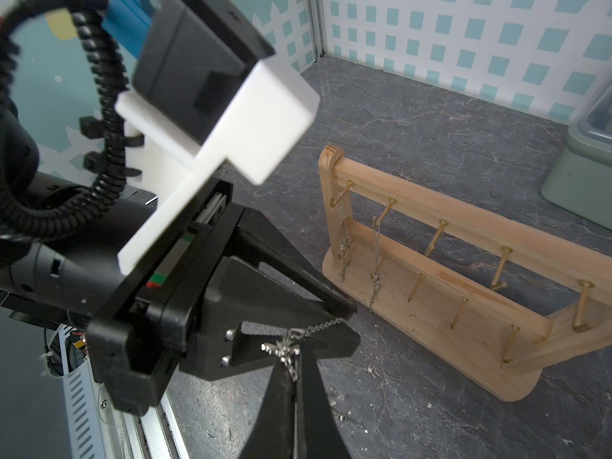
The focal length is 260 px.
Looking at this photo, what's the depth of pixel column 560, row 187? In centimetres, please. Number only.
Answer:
34.1
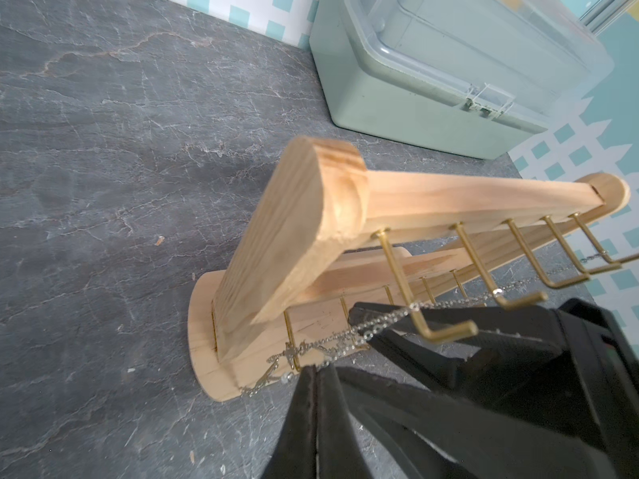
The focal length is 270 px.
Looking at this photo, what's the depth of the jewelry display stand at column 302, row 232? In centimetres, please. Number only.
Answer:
6.2
